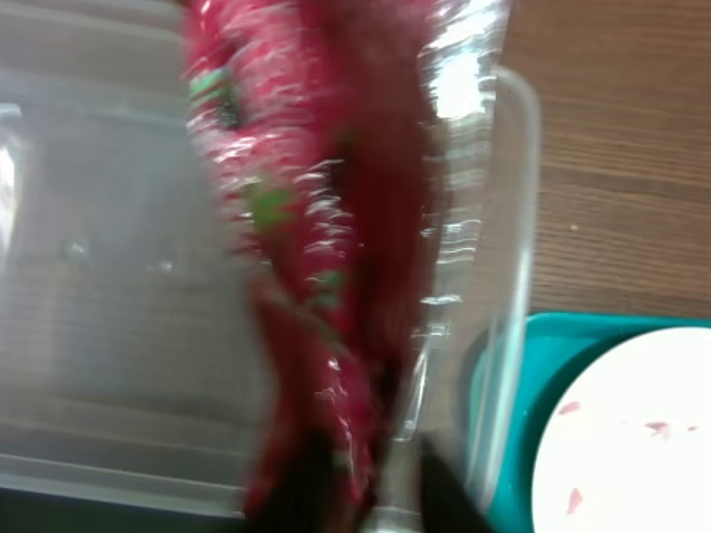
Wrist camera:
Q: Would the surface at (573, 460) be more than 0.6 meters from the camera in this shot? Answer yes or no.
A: no
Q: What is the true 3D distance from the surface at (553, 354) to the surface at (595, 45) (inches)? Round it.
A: 8 inches
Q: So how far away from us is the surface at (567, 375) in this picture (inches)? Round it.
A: 11 inches
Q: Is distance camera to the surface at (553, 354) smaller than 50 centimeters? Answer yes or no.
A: yes
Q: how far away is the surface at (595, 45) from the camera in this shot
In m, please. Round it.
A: 0.32 meters
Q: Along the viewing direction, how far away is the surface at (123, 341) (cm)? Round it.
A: 28 centimeters
